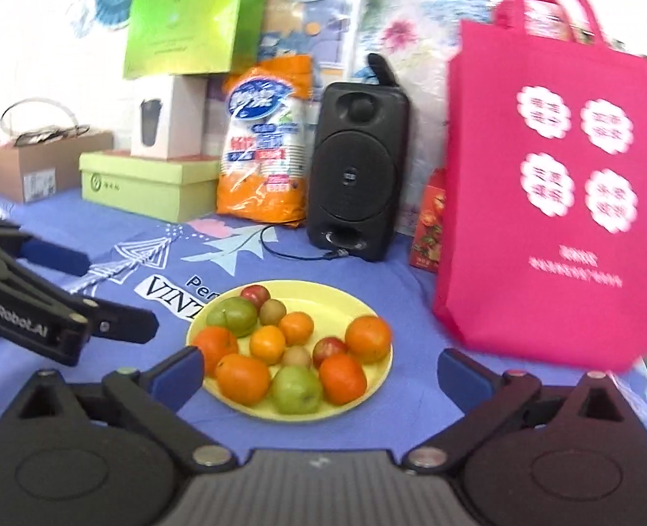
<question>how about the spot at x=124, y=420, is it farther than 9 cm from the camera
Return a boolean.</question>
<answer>False</answer>
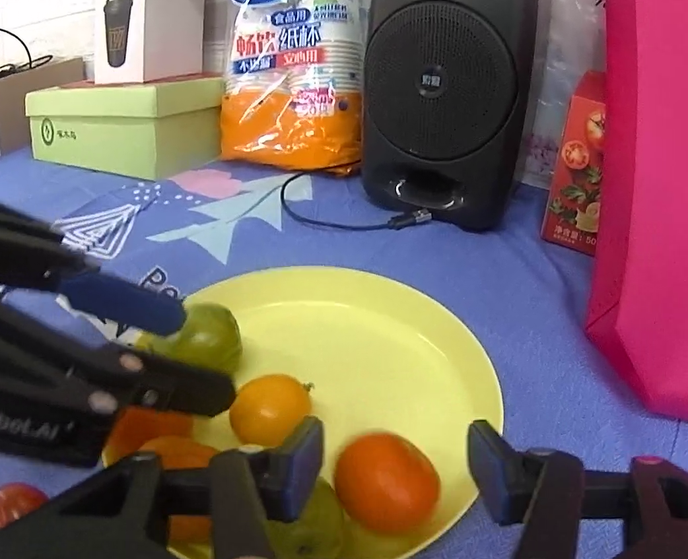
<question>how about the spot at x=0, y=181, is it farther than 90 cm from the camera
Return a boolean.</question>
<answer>False</answer>
